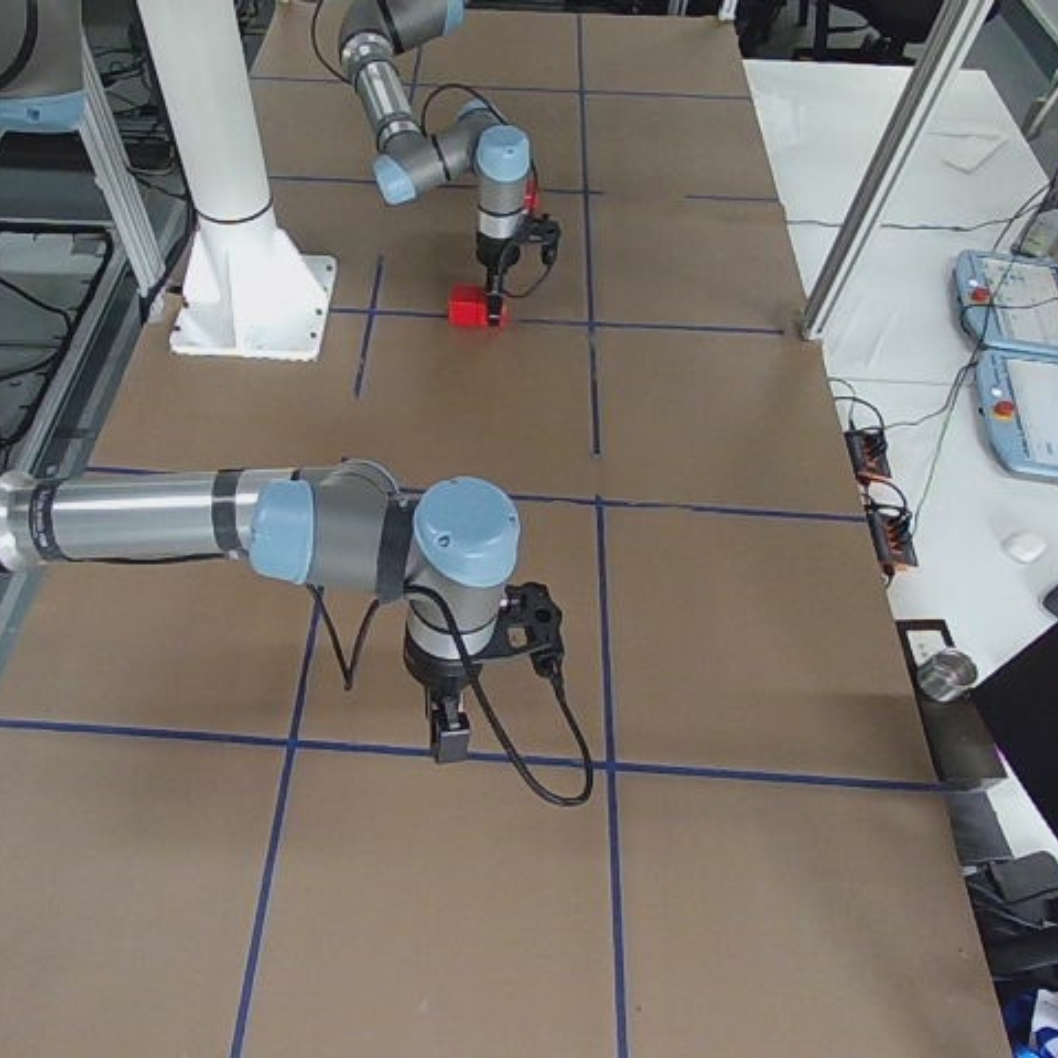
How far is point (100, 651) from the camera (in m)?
1.09
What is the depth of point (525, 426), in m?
1.33
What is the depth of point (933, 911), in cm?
91.3
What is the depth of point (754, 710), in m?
1.05
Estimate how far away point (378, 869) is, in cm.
93.6
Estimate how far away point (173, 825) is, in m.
0.97
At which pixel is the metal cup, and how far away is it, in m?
(944, 675), 1.087 m
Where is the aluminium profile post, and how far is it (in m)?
(959, 34), 1.015 m
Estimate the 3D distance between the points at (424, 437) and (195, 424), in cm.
37.5
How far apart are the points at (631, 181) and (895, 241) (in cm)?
60.3
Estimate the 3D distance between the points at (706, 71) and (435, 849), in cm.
191.7
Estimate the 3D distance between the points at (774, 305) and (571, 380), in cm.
43.6
